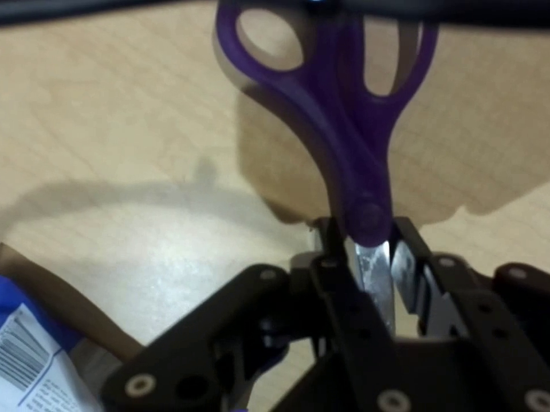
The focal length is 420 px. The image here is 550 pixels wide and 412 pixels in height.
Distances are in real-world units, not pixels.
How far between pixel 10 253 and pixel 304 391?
0.15 m

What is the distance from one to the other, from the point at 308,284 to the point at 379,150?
62mm

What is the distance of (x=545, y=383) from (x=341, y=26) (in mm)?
122

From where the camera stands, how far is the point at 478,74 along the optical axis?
15.7 cm

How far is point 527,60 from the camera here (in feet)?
0.51

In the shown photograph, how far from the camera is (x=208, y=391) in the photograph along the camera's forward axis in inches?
3.28

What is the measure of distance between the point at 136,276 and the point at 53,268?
0.109 feet

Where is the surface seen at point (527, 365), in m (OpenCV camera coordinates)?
(0.047, 0.030, 0.077)

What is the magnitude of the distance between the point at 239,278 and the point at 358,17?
10.0cm

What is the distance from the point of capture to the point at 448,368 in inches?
3.42

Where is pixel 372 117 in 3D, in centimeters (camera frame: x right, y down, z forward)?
(3.5, -3.3, 15.2)

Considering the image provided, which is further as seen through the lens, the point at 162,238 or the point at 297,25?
the point at 162,238

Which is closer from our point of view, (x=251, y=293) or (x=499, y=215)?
(x=251, y=293)

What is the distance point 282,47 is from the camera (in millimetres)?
154

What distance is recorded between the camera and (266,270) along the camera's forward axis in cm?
12.1

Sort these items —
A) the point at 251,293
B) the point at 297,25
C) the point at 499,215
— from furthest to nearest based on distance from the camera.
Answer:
the point at 499,215, the point at 297,25, the point at 251,293

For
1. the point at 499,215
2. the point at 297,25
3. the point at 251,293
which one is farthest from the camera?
the point at 499,215

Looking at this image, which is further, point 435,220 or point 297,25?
point 435,220

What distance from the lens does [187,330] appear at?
9.7 centimetres

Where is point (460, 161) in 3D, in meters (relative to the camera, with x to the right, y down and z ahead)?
(0.075, -0.018, 0.167)

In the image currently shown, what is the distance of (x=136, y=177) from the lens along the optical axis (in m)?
0.17

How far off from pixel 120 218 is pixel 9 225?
0.04 metres

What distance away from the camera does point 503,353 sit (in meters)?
0.08
